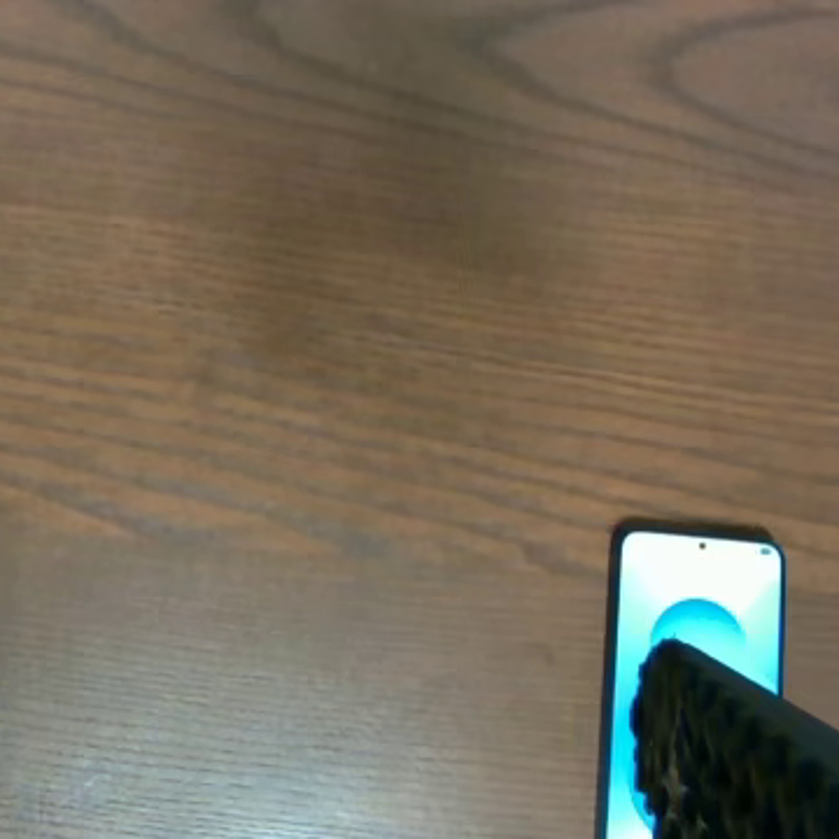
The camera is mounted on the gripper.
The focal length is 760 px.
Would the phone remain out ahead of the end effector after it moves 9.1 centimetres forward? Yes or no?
yes
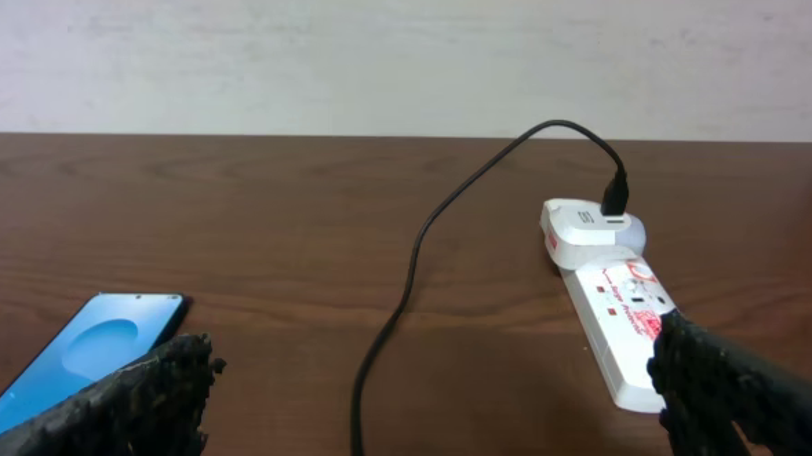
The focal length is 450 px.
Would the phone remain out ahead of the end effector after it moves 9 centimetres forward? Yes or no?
yes
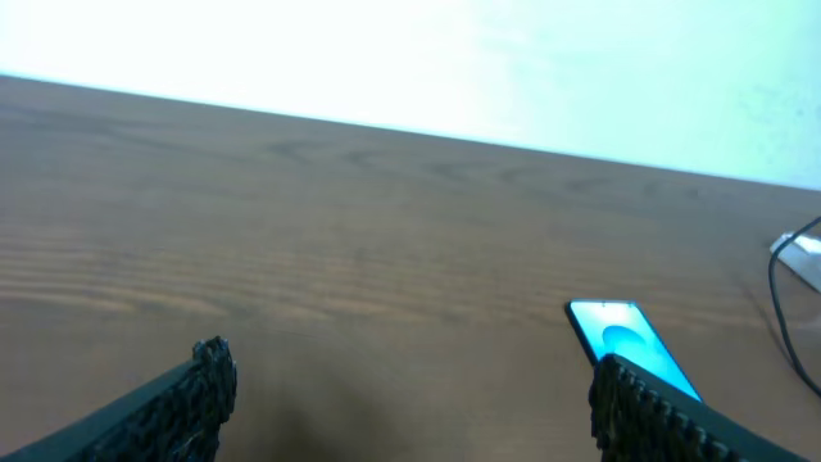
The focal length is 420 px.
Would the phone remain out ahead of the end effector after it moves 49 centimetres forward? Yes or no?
no
